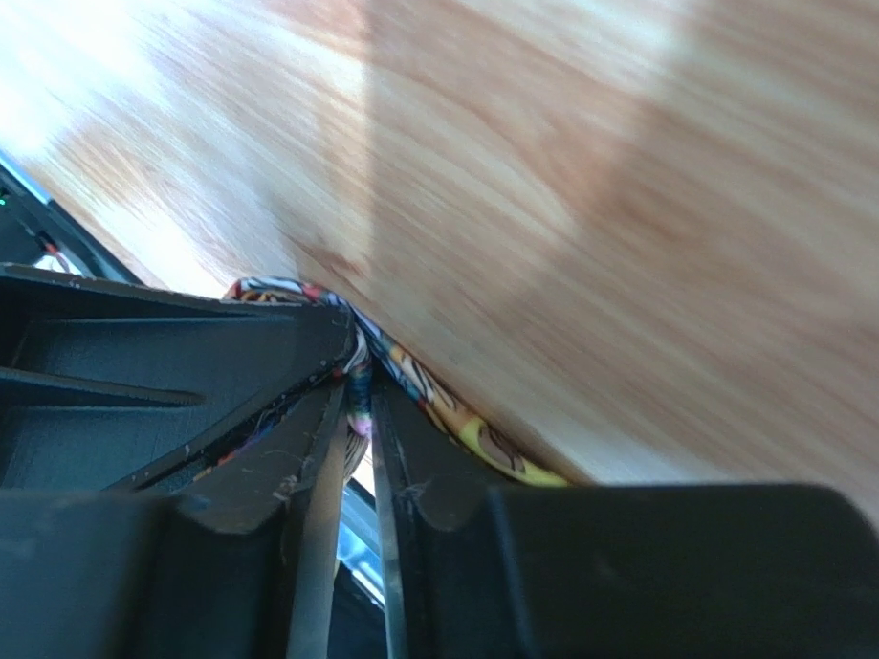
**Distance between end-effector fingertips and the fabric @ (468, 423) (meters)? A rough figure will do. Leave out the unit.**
0.03

